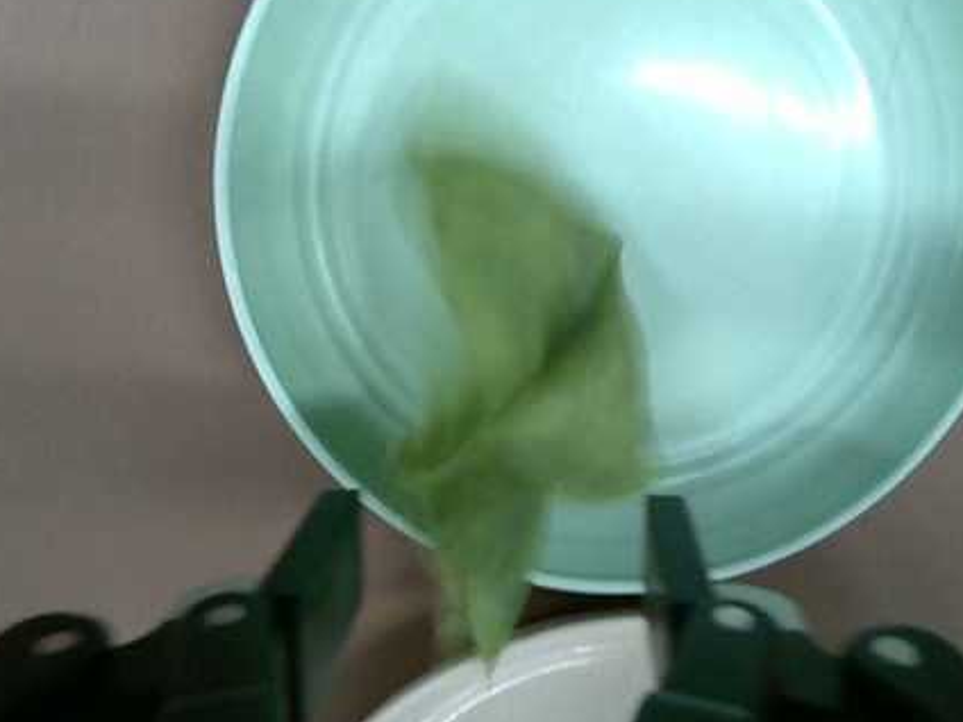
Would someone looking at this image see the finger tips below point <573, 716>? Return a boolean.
False.

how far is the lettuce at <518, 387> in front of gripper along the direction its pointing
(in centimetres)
4.2 cm.

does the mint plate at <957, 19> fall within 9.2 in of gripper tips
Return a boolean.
True

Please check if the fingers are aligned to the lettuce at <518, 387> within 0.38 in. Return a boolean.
False

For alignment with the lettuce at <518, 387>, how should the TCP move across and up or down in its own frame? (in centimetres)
0.1 cm to the right and 2.3 cm up.

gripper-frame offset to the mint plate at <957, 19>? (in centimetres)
10.7 cm to the right, 10.9 cm up and 5.6 cm forward.

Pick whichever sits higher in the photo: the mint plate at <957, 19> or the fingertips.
The mint plate at <957, 19>.

